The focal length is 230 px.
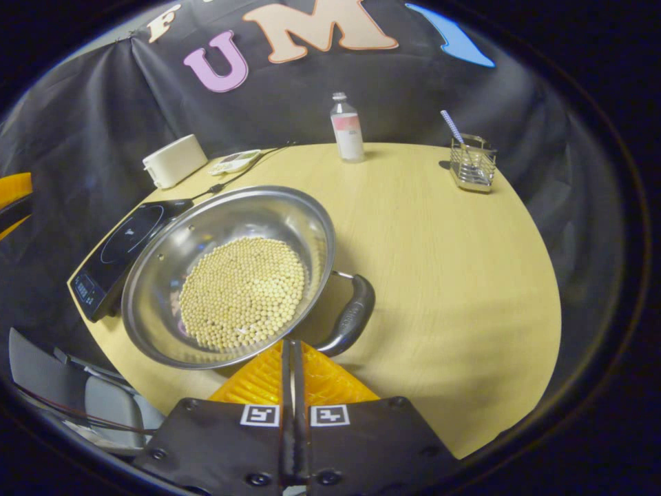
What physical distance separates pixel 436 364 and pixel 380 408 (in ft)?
0.476

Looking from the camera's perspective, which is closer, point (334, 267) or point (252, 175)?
point (334, 267)

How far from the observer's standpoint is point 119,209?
24.13 inches

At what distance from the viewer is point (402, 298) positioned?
229mm

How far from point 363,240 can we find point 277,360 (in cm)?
22.4

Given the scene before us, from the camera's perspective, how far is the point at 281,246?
0.292 m

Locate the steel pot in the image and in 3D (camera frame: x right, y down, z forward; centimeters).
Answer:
[228,275], at (-13.7, 4.3, 27.2)

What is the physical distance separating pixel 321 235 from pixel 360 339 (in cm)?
12.8

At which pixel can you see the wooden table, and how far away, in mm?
[455, 275], 237 mm

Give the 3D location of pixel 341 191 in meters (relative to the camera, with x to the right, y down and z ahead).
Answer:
(0.022, -0.120, 0.398)

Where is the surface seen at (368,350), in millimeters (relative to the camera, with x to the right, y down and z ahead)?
(41, 112, 191)

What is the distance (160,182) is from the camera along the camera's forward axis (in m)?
0.558

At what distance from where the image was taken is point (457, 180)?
13.84 inches

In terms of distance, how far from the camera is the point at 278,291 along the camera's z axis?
0.247 metres

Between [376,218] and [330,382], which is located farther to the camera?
[376,218]

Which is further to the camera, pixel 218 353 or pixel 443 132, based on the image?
pixel 443 132

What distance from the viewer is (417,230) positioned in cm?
29.9

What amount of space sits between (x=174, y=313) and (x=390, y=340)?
27.1 cm

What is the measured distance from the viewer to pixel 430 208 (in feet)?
1.083
